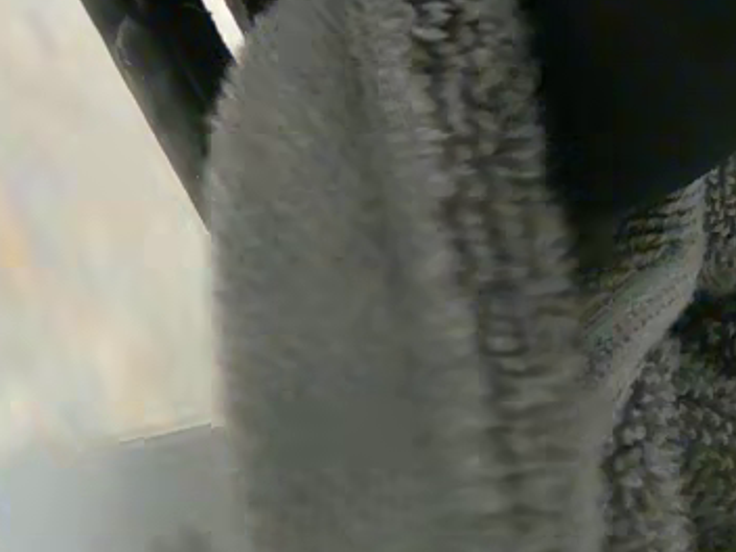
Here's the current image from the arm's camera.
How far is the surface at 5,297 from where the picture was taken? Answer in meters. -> around 0.595 m
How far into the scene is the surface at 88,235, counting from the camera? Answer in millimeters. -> around 602 mm
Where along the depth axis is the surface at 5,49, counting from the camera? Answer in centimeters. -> around 61.7 cm
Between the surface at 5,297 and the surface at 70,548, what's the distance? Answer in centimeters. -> around 17.3 cm
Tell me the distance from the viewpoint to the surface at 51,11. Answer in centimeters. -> around 61.7 cm
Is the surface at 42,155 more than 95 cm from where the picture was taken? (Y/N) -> N
